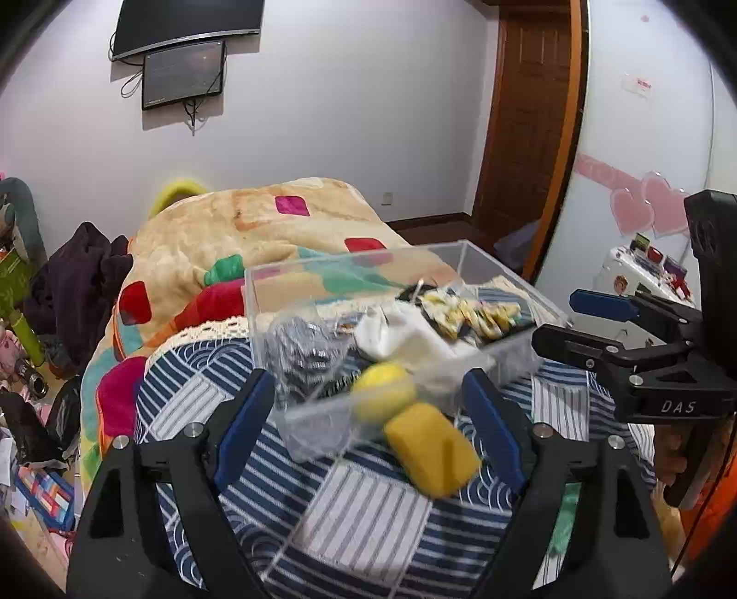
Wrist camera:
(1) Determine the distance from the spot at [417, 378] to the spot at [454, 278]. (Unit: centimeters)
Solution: 22.6 cm
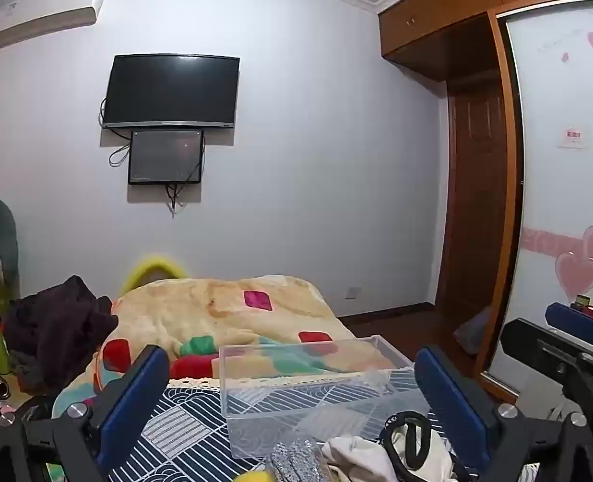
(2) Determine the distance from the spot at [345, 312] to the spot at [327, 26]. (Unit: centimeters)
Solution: 208.7 cm
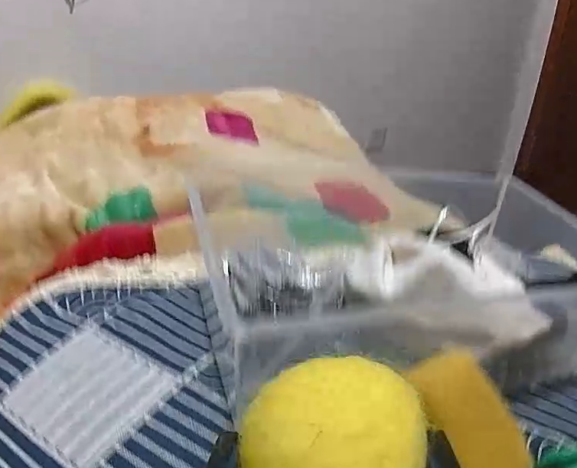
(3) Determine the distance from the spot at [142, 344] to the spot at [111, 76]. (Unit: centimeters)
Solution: 135.3 cm
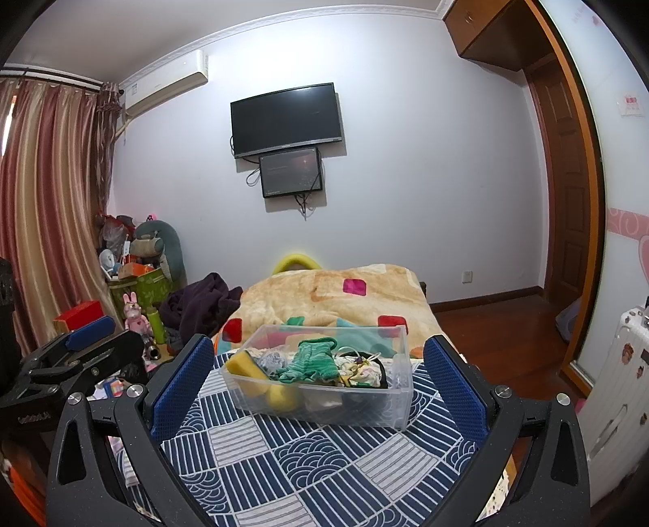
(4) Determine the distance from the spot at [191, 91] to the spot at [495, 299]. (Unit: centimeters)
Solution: 300.9 cm
